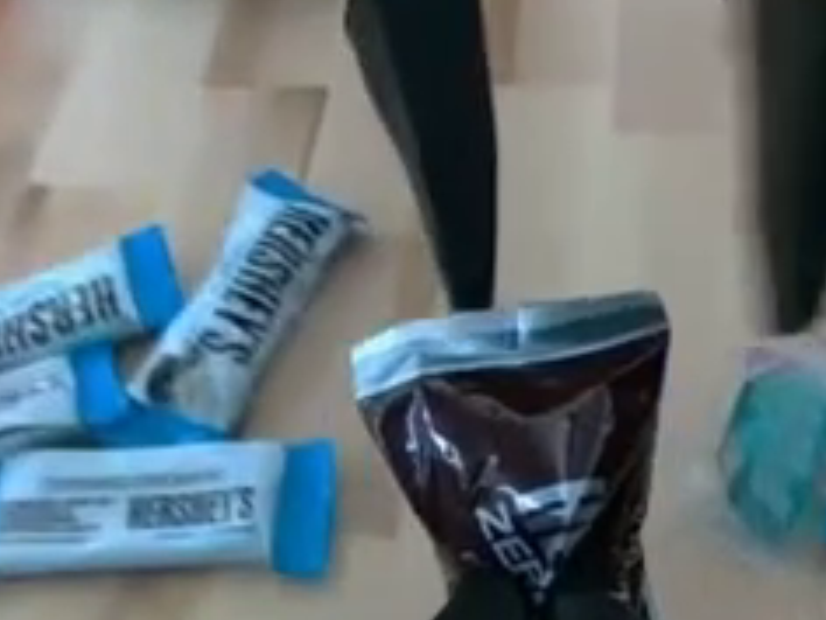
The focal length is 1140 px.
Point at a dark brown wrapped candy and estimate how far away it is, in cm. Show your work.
Location: (519, 446)
Opposite edges: (370, 428), (652, 453)
Size in the image = √((652 − 370)² + (453 − 428)²) = 283 px
True size ≈ 2.7 cm
Distance from the camera = focal length × true size / size in the image = 1140 × 2.7 / 283 = 10.9 cm
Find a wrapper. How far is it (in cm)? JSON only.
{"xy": [523, 572], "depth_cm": 10.4}
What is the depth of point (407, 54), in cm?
10.7
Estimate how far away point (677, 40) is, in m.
0.35
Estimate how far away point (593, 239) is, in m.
0.30
